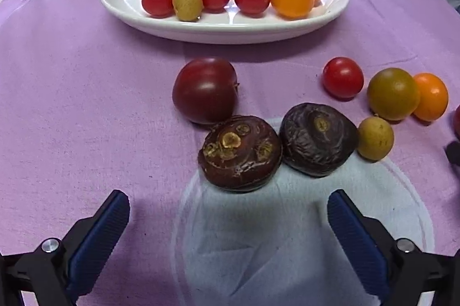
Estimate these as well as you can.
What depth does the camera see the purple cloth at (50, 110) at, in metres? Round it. approximately 0.16 metres
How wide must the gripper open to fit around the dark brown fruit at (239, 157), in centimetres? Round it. approximately 4 centimetres
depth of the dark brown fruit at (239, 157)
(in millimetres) approximately 121 millimetres
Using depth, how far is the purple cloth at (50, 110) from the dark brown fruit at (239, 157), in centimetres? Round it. approximately 15 centimetres
